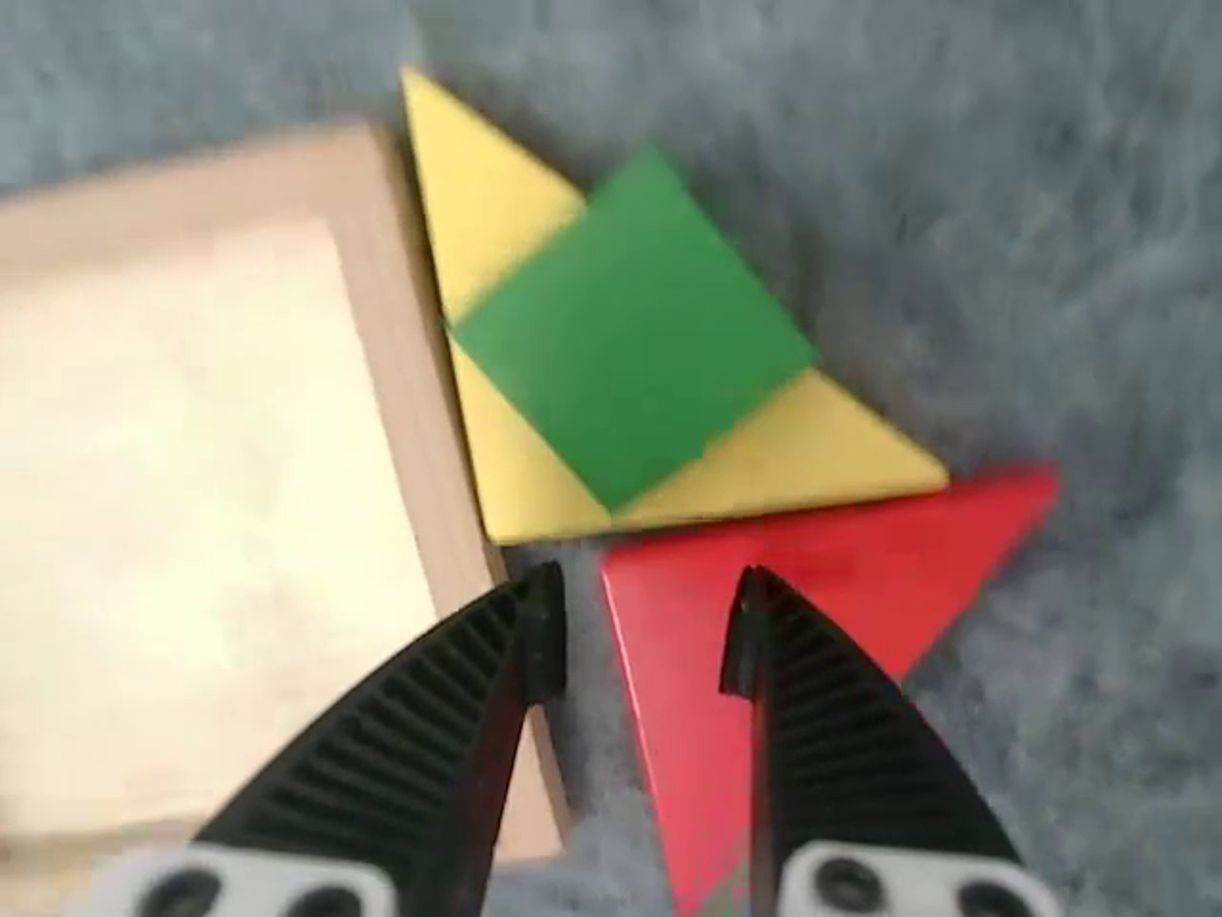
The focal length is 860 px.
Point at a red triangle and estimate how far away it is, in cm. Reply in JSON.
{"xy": [892, 568], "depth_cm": 13.0}
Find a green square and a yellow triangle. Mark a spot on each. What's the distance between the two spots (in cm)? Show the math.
Green square: pixel (634, 339), depth ≈ 11.5 cm
Yellow triangle: pixel (812, 447), depth ≈ 12.6 cm
Offset in the image plane ≈ 3.0 cm
Depth offset = 12.6 − 11.5 = 1.1 cm
Total distance = √(offset in the image plane² + depth offset²) = √(3.0² + 1.1²) = 3.2 cm
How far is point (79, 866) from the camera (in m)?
0.16
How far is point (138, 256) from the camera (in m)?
0.13
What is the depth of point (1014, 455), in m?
0.13
